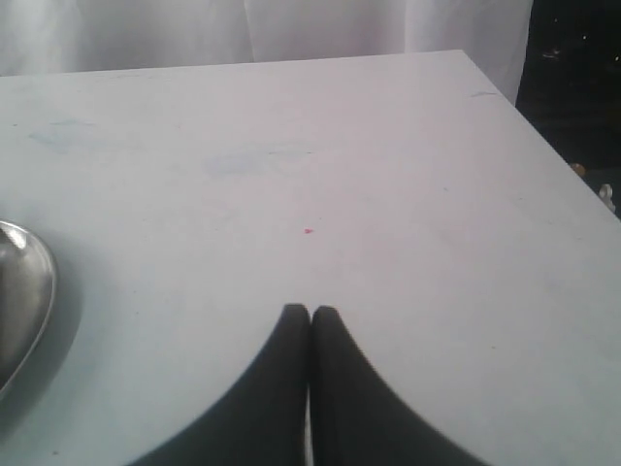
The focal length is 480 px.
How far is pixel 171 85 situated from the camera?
0.63 m

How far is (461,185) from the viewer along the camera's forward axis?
42.0 cm

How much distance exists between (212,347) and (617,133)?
73.13 inches

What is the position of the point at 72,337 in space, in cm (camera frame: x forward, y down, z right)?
(32.0, 8.3, -15.7)

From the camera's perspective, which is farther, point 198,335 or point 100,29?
point 100,29

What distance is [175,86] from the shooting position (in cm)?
63.2

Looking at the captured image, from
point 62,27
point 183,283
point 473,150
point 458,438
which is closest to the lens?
point 458,438

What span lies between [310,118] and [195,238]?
0.21 meters

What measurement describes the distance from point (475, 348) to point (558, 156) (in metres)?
0.24

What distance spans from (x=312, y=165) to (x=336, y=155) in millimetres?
28

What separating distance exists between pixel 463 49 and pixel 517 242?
0.47 m

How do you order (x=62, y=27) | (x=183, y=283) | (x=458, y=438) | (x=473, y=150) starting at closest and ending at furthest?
1. (x=458, y=438)
2. (x=183, y=283)
3. (x=473, y=150)
4. (x=62, y=27)

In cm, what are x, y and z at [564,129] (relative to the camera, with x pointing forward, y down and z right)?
(176.0, -30.0, 92.8)

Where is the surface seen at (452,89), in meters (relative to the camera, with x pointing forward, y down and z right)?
(0.569, -0.145, 0.169)

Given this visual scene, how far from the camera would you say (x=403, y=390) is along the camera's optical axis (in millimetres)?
274

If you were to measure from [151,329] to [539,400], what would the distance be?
0.24 meters

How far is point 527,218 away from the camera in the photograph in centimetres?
38.1

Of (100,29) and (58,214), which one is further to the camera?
(100,29)

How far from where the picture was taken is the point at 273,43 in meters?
0.73

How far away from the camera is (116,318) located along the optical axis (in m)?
0.33

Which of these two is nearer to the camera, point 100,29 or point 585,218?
point 585,218

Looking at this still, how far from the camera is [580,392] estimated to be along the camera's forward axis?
0.27m

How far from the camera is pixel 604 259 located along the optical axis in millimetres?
343
